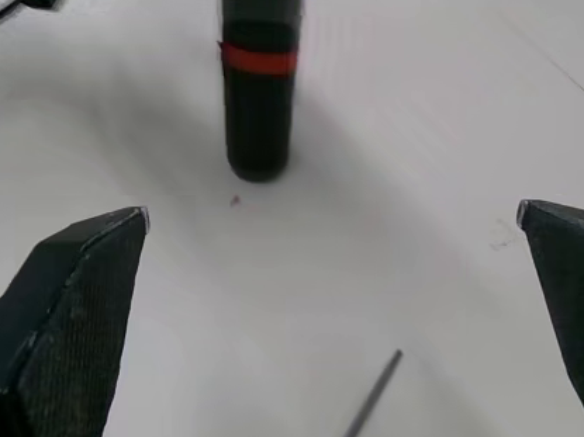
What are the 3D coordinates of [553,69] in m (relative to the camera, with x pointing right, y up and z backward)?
(0.168, 0.096, -0.351)

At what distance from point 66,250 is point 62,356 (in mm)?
15

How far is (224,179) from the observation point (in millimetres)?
272

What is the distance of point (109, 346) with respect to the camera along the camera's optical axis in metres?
0.082

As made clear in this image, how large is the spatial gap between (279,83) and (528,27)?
0.235 metres

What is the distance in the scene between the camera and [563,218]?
9.1cm

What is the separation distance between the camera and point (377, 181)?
0.929 ft

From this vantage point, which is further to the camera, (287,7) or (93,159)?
(93,159)

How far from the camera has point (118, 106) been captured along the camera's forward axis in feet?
0.927

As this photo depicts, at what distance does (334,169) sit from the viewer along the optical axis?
28.3 cm

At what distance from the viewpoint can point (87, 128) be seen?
27.6cm

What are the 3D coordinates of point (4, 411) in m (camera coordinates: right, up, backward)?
(-0.029, -0.020, -0.057)

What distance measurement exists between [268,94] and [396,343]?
4.59 inches

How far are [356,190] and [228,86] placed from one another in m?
0.090

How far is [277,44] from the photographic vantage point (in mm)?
204

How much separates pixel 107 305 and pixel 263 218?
0.606 feet

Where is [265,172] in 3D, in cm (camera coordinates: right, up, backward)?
(-1.3, 2.2, -26.6)

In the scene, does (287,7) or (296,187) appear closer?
(287,7)

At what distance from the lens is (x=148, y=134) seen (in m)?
0.278

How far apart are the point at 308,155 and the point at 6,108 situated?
0.157m
